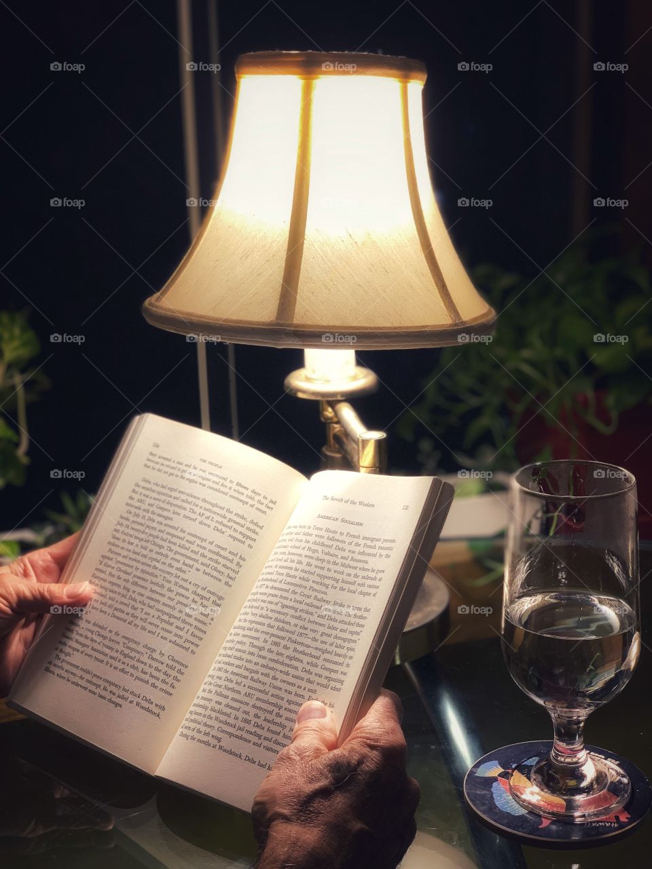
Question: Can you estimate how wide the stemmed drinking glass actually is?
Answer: roughly 7.5 centimetres

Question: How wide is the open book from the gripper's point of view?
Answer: roughly 27.6 centimetres

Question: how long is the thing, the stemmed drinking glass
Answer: roughly 19.7 centimetres

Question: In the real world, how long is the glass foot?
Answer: roughly 6.9 centimetres

